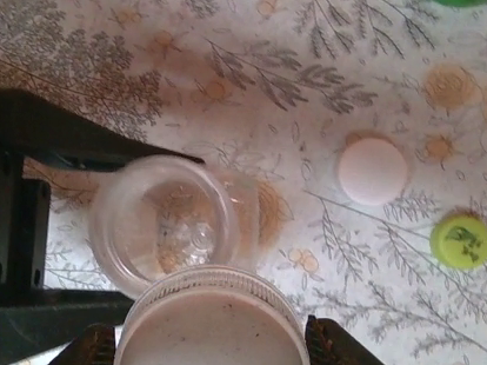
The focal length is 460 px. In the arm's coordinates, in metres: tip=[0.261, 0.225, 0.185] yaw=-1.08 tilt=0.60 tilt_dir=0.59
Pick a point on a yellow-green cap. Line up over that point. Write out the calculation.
Yellow-green cap: at (460, 239)
Where the gripper would land: (211, 343)
Gap right in the picture ≈ 0.128 m
Gap up in the picture ≈ 0.023 m
Picture right, in the arm's axes = (cos(yaw), sin(yaw)) = (cos(-1.08), sin(-1.08)) = (0.471, -0.882)
Picture up, in the arm's axes = (-sin(yaw), cos(yaw)) = (0.882, 0.471)
Move = gap right × picture right + gap up × picture up = 0.128 × (0.471, -0.882) + 0.023 × (0.882, 0.471) = (0.081, -0.102) m
Goal = tip + move = (0.261, 0.225) + (0.081, -0.102) = (0.342, 0.123) m
Distance to move = √(0.081² + (-0.102)²) = 0.130 m
Lined up before moving (within 0.02 m)? 0.130 ≥ 0.02, so no
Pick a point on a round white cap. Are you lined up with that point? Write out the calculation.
Round white cap: at (373, 168)
Where the gripper would land: (211, 343)
Gap right in the picture ≈ 0.083 m
Gap up in the picture ≈ 0.064 m
Picture right, in the arm's axes = (cos(yaw), sin(yaw)) = (cos(-1.08), sin(-1.08)) = (0.471, -0.882)
Picture up, in the arm's axes = (-sin(yaw), cos(yaw)) = (0.882, 0.471)
Move = gap right × picture right + gap up × picture up = 0.083 × (0.471, -0.882) + 0.064 × (0.882, 0.471) = (0.096, -0.043) m
Goal = tip + move = (0.261, 0.225) + (0.096, -0.043) = (0.357, 0.182) m
Distance to move = √(0.096² + (-0.043)²) = 0.105 m
Lined up (within 0.02 m)? 0.105 ≥ 0.02, so no
